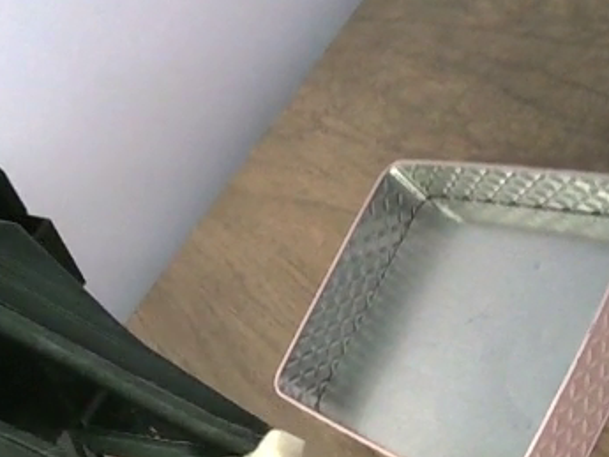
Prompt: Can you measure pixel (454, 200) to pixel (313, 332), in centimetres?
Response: 12.9 centimetres.

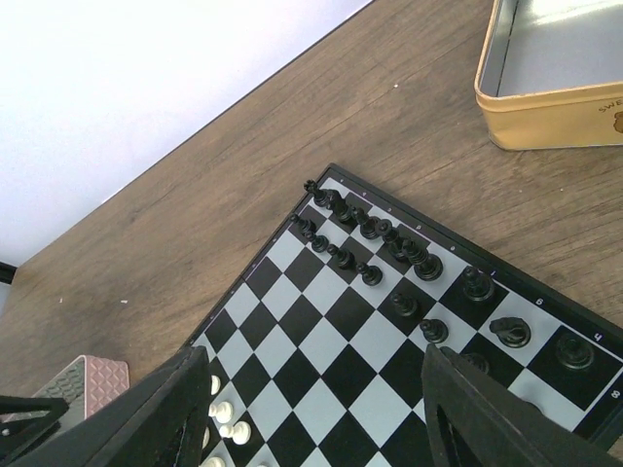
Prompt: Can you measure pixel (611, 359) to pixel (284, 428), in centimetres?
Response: 20.7 centimetres.

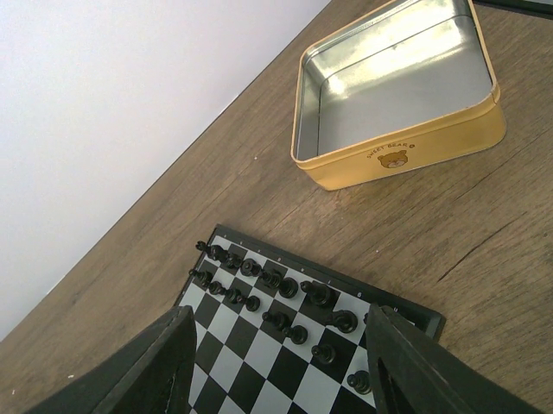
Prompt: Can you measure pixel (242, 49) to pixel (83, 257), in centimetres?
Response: 52.9 centimetres.

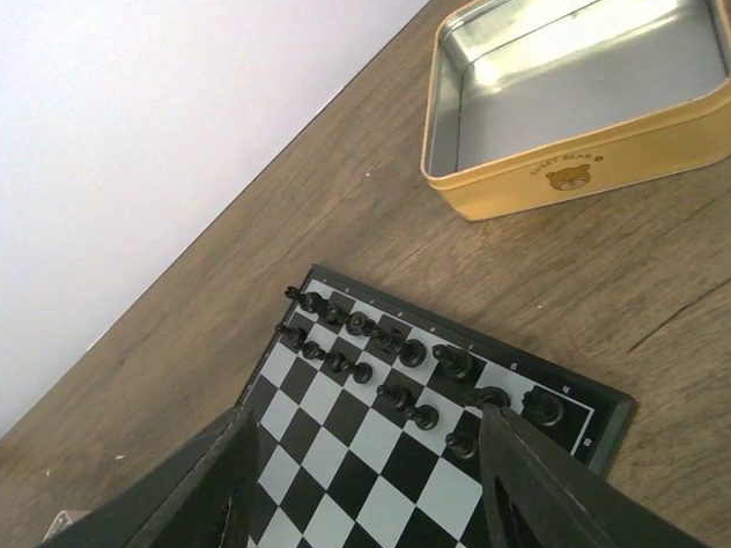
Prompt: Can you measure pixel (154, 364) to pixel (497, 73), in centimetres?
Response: 50.4 centimetres.

